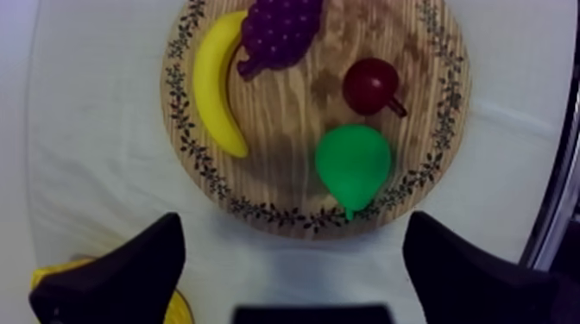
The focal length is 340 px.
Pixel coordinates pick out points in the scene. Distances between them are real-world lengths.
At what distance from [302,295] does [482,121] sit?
0.292m

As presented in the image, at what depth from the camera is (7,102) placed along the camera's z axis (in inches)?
15.22

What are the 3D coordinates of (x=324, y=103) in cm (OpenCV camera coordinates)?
(3.5, -6.2, 33.9)

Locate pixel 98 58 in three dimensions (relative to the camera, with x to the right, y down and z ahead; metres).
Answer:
(-0.251, -0.140, 0.370)

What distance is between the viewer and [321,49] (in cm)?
32.8

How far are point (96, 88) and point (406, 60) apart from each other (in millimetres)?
380

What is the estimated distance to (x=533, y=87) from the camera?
29.0cm

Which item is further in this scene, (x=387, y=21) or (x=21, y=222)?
(x=21, y=222)

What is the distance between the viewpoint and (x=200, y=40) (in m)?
0.336

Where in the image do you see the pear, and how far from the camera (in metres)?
(353, 164), 0.296 metres

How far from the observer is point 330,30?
32.2 centimetres

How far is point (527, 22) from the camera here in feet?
0.907

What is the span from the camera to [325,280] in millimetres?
379

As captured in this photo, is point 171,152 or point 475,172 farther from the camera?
point 171,152

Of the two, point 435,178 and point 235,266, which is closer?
point 435,178

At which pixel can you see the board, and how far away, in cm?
(293, 112), 34.7 cm

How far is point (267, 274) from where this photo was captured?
39.1 cm

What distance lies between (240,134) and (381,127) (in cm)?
14.6

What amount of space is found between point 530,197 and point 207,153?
378 mm
